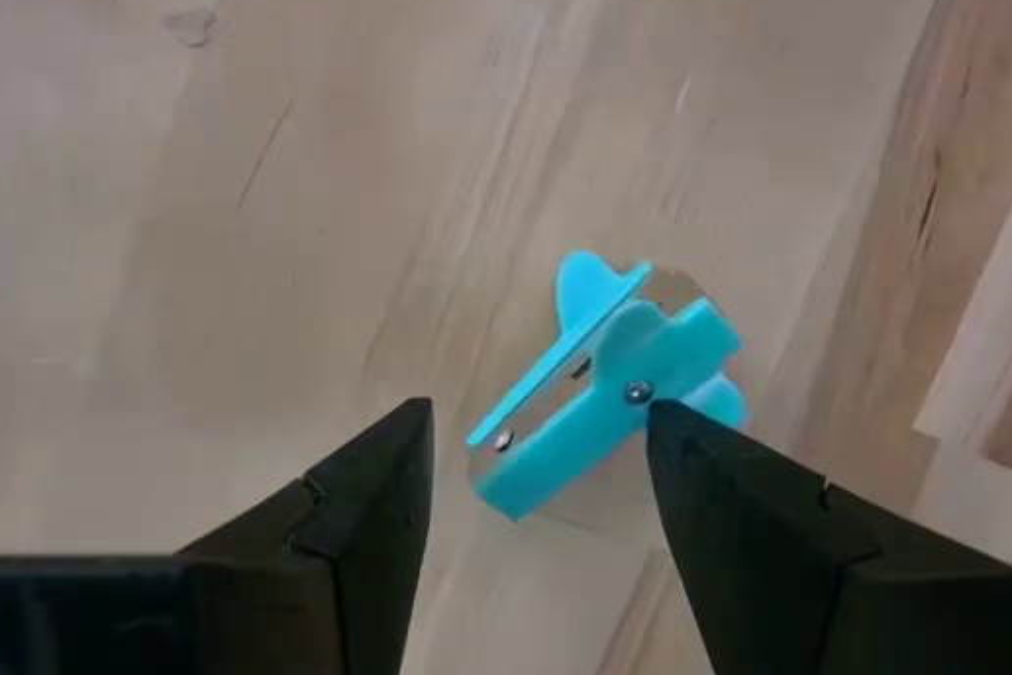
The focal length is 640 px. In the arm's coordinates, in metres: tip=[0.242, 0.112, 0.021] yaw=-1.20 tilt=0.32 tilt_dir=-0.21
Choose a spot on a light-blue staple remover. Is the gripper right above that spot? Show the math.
Light-blue staple remover: at (605, 383)
Where the gripper would land: (546, 439)
Offset right in the image ~ 0.010 m
Offset up in the image ~ 0.010 m
Image right, in the arm's axes = (cos(yaw), sin(yaw)) = (cos(-1.20), sin(-1.20)) = (0.362, -0.932)
Image up, in the arm's axes = (-sin(yaw), cos(yaw)) = (0.932, 0.362)
Move = offset right * image right + offset up * image up = 0.010 * (0.362, -0.932) + 0.010 * (0.932, 0.362) = (0.013, -0.006) m
Goal = tip + move = (0.242, 0.112) + (0.013, -0.006) = (0.255, 0.106) m
Length of the move = sqrt(0.013**2 + (-0.006)**2) = 0.014 m
Lined up (within 0.02 m)? 0.014 < 0.02, so yes
